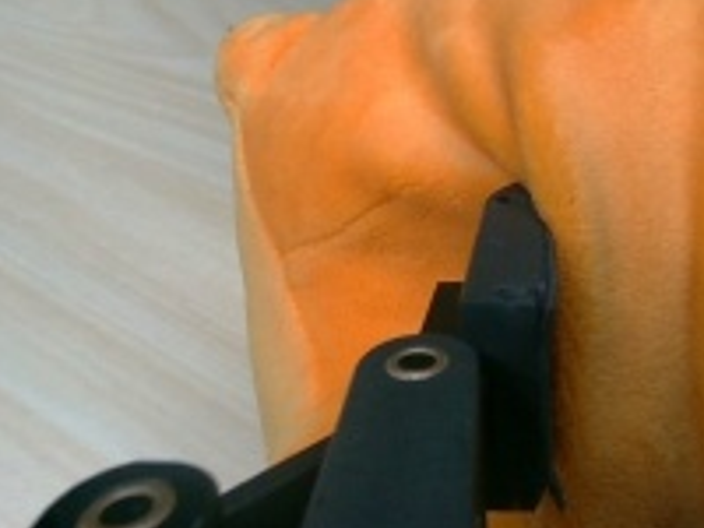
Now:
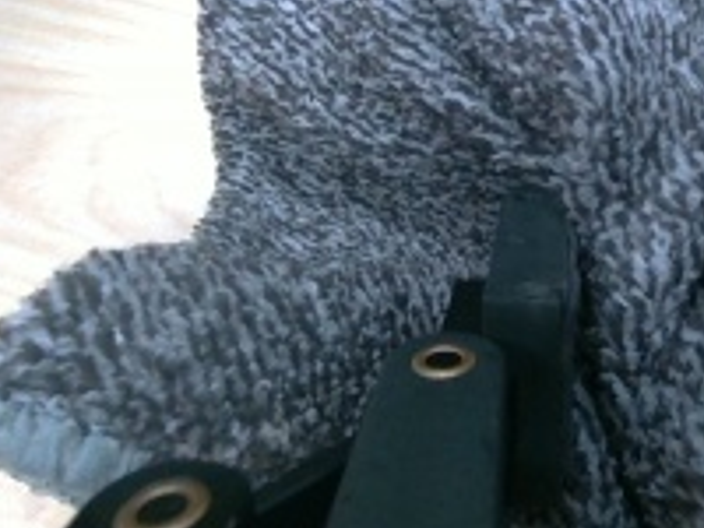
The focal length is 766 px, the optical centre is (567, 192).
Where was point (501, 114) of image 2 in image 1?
moved
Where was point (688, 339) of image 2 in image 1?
moved
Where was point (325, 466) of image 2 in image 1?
on the gripper
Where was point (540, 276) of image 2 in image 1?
on the gripper
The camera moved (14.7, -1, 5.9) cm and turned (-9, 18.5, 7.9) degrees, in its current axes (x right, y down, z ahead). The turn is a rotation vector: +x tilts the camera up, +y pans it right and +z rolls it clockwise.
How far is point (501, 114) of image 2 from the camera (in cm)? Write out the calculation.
In image 1: it moved, so can't triangulate
Depth: about 10.7 cm
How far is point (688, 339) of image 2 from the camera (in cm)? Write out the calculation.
In image 1: it moved, so can't triangulate
Depth: about 9.2 cm
